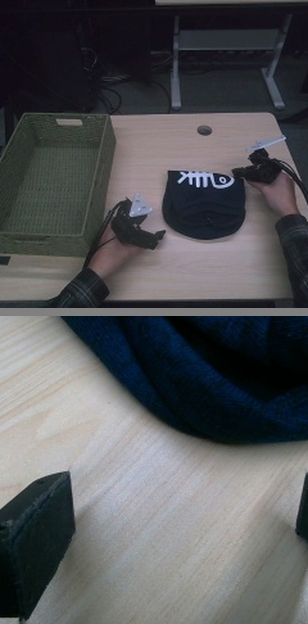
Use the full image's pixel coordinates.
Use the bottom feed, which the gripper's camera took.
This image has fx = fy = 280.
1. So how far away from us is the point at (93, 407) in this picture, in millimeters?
The point at (93, 407) sits about 131 millimeters away.
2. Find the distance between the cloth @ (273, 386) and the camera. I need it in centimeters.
The cloth @ (273, 386) sits about 11.7 centimeters away.
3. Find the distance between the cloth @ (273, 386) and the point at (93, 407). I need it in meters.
Looks like 0.081 meters.
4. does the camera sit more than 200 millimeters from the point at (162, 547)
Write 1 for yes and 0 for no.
0
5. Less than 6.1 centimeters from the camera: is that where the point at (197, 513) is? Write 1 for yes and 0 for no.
0
